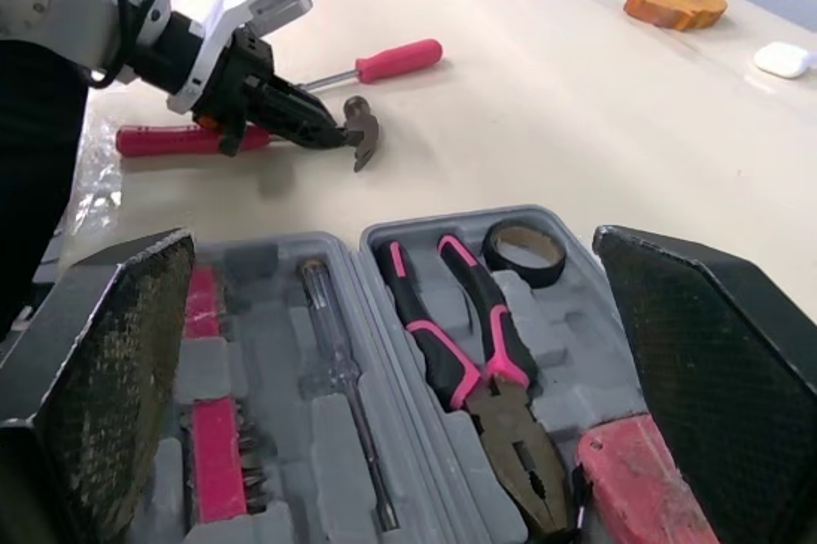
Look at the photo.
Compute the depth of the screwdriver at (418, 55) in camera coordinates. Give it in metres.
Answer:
0.493 metres.
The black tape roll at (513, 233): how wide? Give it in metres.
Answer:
0.042 metres.
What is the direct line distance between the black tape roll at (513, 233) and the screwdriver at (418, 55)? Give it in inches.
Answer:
9.1 inches.
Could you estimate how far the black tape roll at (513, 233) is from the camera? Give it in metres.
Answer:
0.316 metres.
